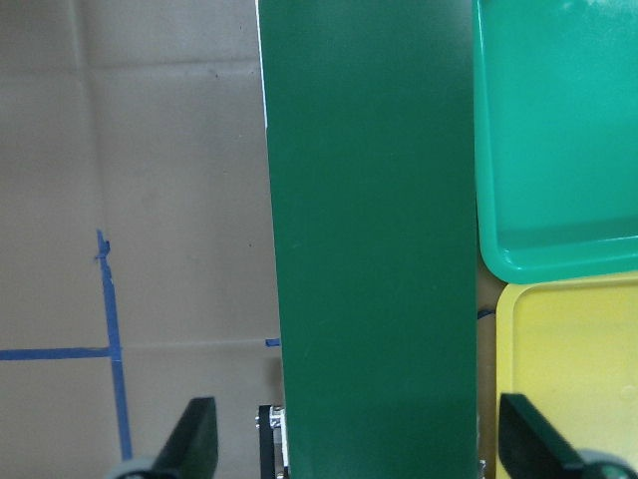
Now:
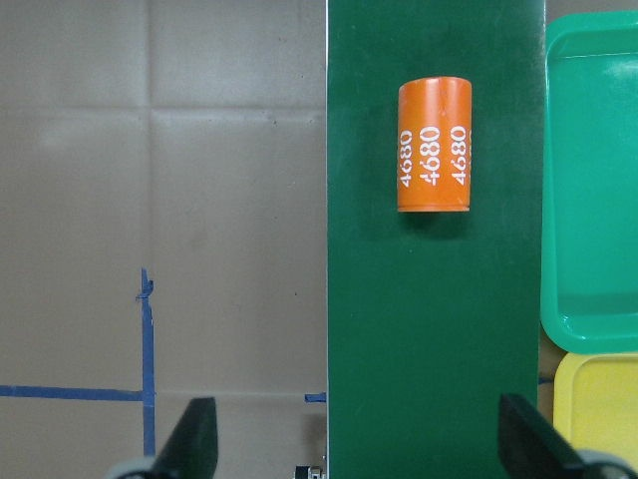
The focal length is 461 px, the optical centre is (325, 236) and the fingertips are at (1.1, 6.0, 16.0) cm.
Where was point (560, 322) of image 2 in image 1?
[500, 256]
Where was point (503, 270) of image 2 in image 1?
[439, 211]
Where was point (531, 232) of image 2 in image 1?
[465, 175]
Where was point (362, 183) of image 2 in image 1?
[303, 134]
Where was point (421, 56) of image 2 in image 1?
[351, 6]
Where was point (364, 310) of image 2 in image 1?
[310, 258]
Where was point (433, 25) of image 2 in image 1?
out of view
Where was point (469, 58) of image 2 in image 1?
[394, 5]
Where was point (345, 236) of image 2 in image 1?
[288, 187]
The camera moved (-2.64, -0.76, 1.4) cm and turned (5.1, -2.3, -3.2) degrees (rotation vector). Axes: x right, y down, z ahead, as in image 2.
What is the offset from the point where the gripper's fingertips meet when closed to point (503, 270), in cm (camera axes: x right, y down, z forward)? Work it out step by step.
In image 1: (439, 211)
Lens distortion: small
Without the rotation = (439, 211) rotated by (-5.1, 2.3, 3.2) degrees = (459, 259)
Disparity in x = 459 - 503 = -44 px
Pixels from centre = 459 - 325 = 134 px
Depth = (focal length · move right - pixels from centre · move ahead) / disparity = (461 · (-2.64) - 134 · 1.4) / (-44) = (-1217.04 - 187.6) / (-44) = -1404.64 / (-44) = 31.9 cm
Right of the camera = (x - centre x) · depth / focal length = (503 - 325) · 31.9 / 461 = 12.3 cm
Down from the camera = (y - centre y) · depth / focal length = (270 - 236) · 31.9 / 461 = 2.4 cm
From the fingertips = (right, down, depth) - fingertips = (12.3, 2.4, 31.9) - (1.1, 6.0, 16.0) = (11.2, -3.6, 15.9) cm
Is that point where the fingertips would close? no
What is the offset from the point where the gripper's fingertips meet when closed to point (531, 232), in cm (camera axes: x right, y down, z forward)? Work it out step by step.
In image 1: (465, 175)
Lens distortion: small
Without the rotation = (465, 175) rotated by (-5.1, 2.3, 3.2) degrees = (486, 224)
Disparity in x = 486 - 531 = -45 px
Pixels from centre = 486 - 325 = 161 px
Depth = (focal length · move right - pixels from centre · move ahead) / disparity = (461 · (-2.64) - 161 · 1.4) / (-45) = (-1217.04 - 225.4) / (-45) = -1442.44 / (-45) = 32.1 cm
Right of the camera = (x - centre x) · depth / focal length = (531 - 325) · 32.1 / 461 = 14.3 cm
Down from the camera = (y - centre y) · depth / focal length = (232 - 236) · 32.1 / 461 = -0.3 cm
From the fingertips = (right, down, depth) - fingertips = (14.3, -0.3, 32.1) - (1.1, 6.0, 16.0) = (13.2, -6.3, 16.1) cm
Is that point where the fingertips would close? no
